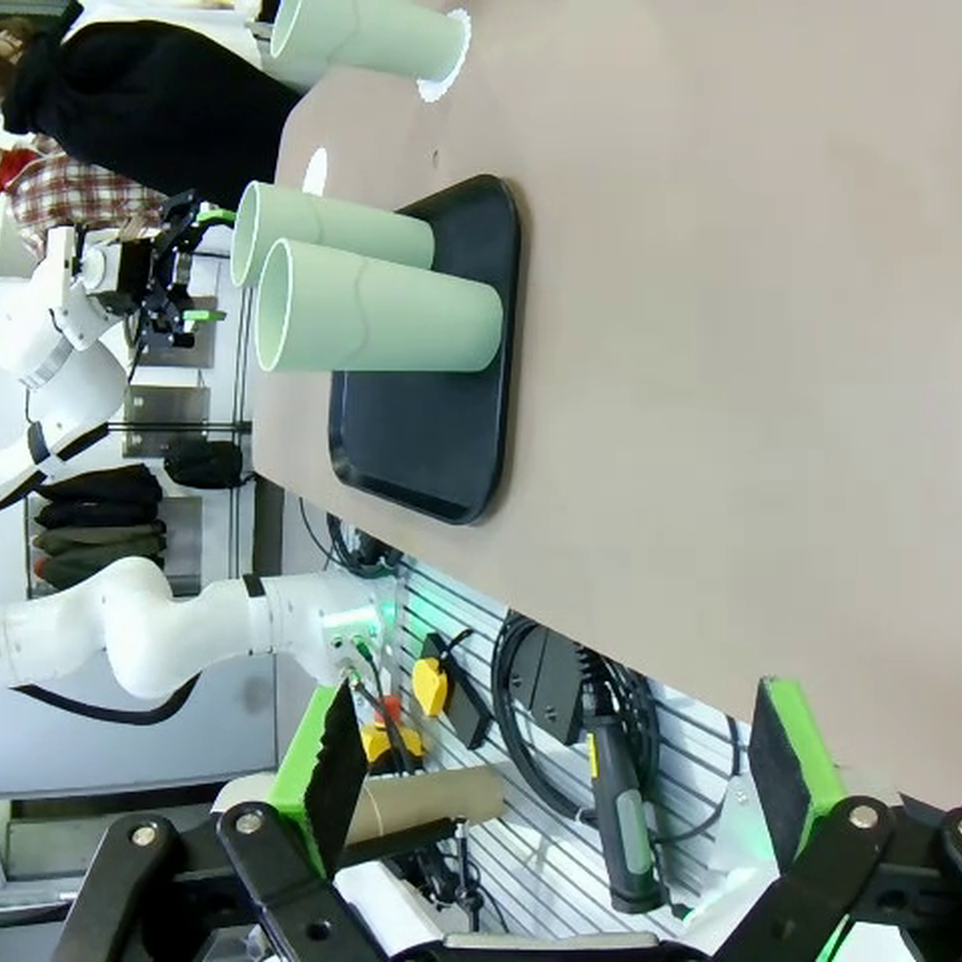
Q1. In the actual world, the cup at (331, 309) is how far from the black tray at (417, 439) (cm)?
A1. I'd say 20.7 centimeters.

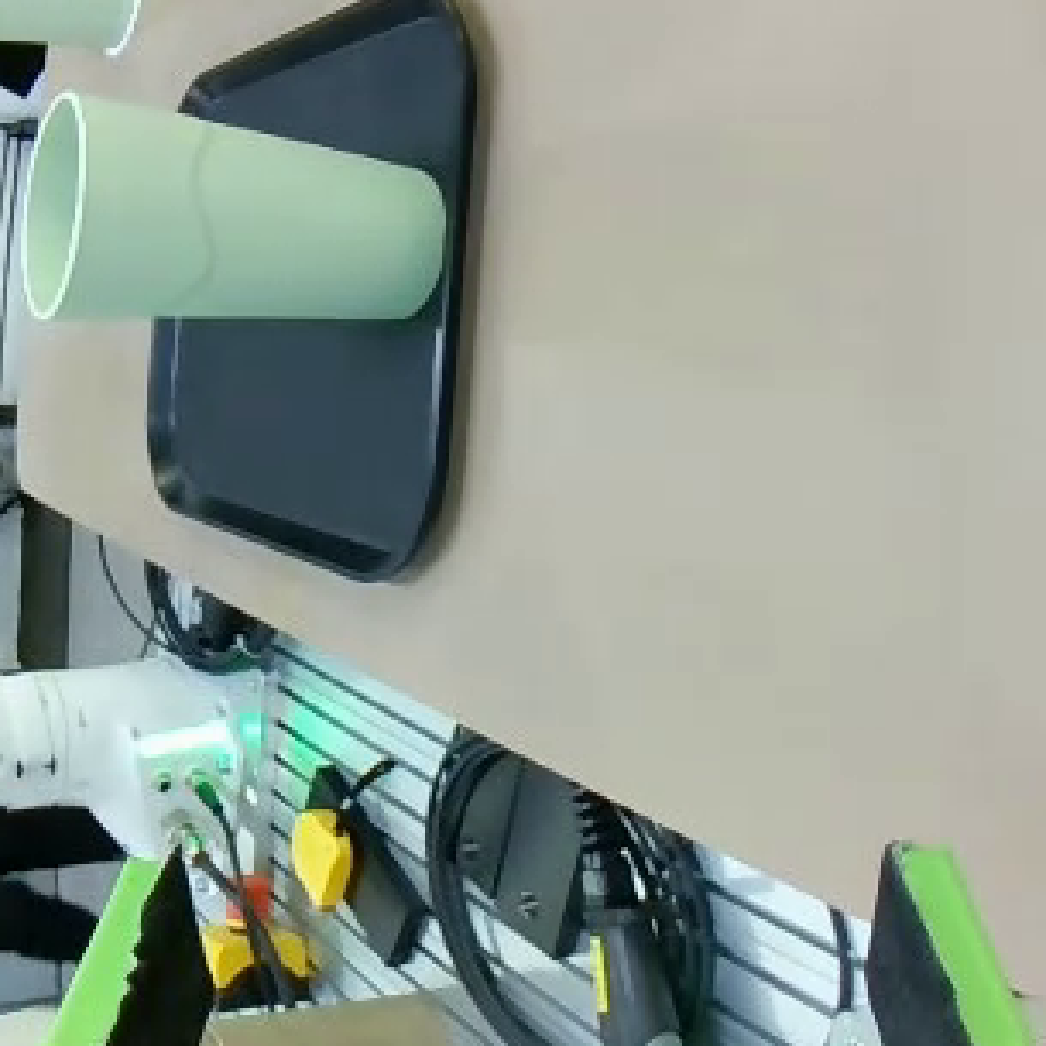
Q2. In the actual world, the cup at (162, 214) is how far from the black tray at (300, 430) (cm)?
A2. I'd say 20.3 centimeters.

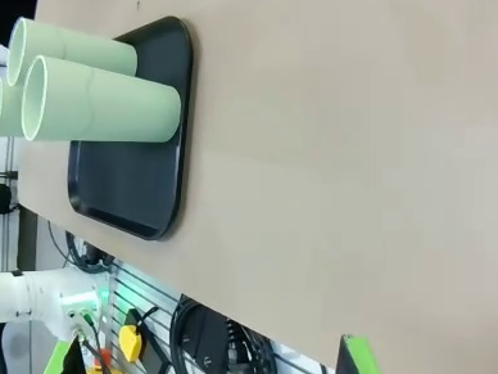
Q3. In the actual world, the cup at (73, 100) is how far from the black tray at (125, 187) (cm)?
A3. I'd say 20.8 centimeters.

